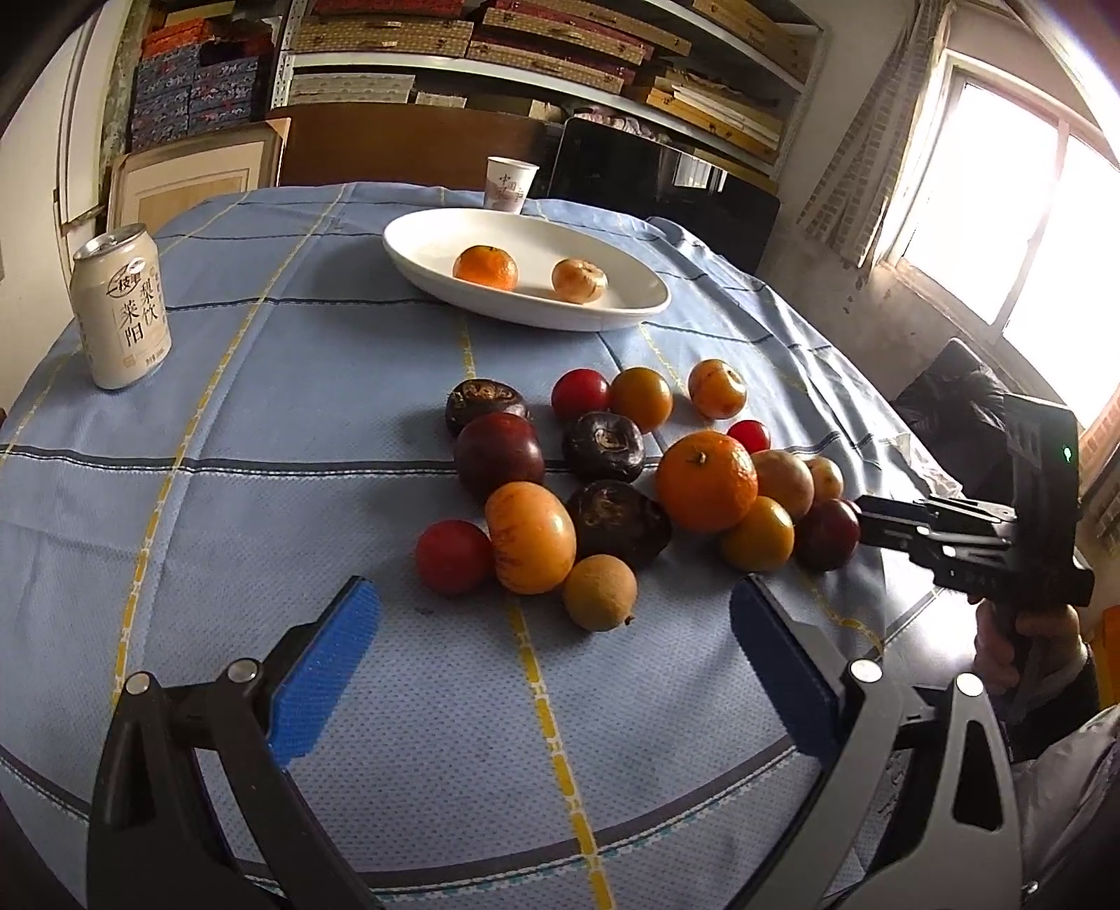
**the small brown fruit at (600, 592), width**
2.7 centimeters

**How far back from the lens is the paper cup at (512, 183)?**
49.4 centimeters

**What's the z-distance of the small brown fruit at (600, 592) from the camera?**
14.4 centimeters

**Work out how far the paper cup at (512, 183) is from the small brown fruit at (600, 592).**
55.3 centimeters

